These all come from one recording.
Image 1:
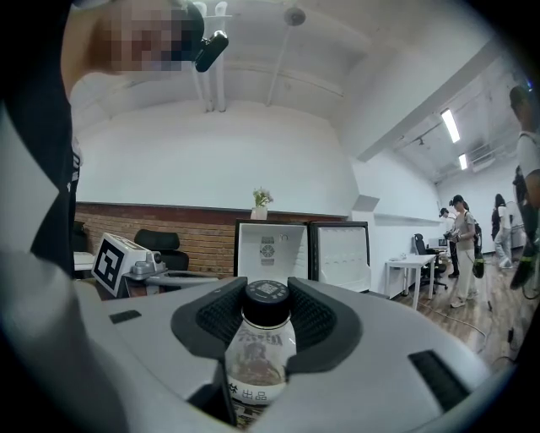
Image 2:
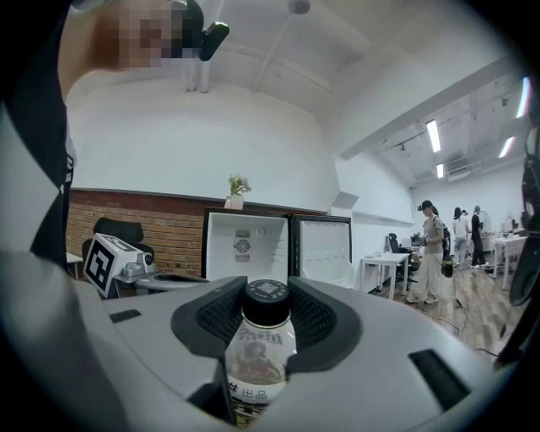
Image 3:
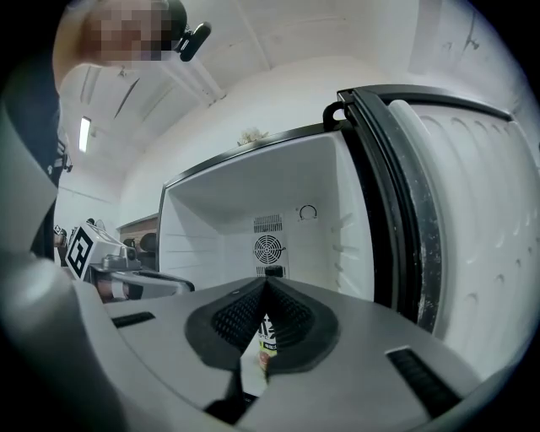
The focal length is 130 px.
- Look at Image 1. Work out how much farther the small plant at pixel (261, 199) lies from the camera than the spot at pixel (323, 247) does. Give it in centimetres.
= 26.6
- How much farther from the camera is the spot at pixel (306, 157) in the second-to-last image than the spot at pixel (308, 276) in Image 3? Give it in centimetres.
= 118.2
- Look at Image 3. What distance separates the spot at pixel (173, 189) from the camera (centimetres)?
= 25.8
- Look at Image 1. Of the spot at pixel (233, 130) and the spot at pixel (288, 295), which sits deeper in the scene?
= spot at pixel (233, 130)
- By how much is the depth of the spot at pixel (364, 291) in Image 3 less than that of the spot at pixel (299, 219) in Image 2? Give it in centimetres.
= 51.7
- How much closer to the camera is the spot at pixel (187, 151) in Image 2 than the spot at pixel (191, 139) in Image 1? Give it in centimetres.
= 25.1
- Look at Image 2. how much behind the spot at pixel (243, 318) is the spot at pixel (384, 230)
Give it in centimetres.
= 222.9
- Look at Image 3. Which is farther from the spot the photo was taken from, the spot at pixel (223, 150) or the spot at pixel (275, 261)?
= spot at pixel (223, 150)
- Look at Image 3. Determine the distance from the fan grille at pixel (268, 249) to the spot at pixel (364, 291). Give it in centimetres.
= 27.8
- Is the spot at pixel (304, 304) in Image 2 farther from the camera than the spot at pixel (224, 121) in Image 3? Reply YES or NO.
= NO
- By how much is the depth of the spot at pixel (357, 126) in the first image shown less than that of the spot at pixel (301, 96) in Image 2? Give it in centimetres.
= 22.5
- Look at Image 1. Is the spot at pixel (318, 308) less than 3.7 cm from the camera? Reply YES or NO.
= NO
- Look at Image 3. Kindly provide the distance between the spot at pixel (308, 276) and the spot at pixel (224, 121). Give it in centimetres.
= 142.4
